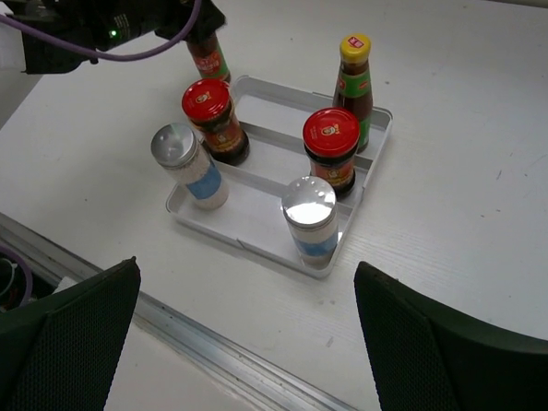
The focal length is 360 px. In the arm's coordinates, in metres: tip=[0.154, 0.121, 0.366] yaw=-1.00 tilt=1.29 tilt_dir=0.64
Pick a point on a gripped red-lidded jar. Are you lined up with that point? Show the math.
Gripped red-lidded jar: at (207, 103)
Where the gripper would land if lowered vertically: (316, 342)
Offset right in the picture ~ -0.116 m
Offset up in the picture ~ 0.290 m
Picture right, in the arm's axes = (cos(yaw), sin(yaw)) = (cos(-1.00), sin(-1.00)) = (0.540, -0.841)
Picture up, in the arm's axes = (-sin(yaw), cos(yaw)) = (0.841, 0.540)
Move = offset right * picture right + offset up * picture up = -0.116 * (0.540, -0.841) + 0.290 * (0.841, 0.540) = (0.181, 0.254) m
Target = tip + move = (0.154, 0.121) + (0.181, 0.254) = (0.335, 0.375) m
Length of the move = sqrt(0.181**2 + 0.254**2) = 0.312 m
Lined up (within 0.02 m)? 0.312 >= 0.02, so no
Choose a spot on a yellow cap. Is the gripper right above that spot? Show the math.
Yellow cap: at (356, 45)
Where the gripper would land if lowered vertically: (316, 342)
Offset right in the picture ~ 0.075 m
Offset up in the picture ~ 0.292 m
Picture right, in the arm's axes = (cos(yaw), sin(yaw)) = (cos(-1.00), sin(-1.00)) = (0.540, -0.841)
Picture up, in the arm's axes = (-sin(yaw), cos(yaw)) = (0.841, 0.540)
Move = offset right * picture right + offset up * picture up = 0.075 * (0.540, -0.841) + 0.292 * (0.841, 0.540) = (0.286, 0.095) m
Target = tip + move = (0.154, 0.121) + (0.286, 0.095) = (0.440, 0.216) m
Length of the move = sqrt(0.286**2 + 0.095**2) = 0.301 m
Lined up (within 0.02 m)? 0.301 >= 0.02, so no
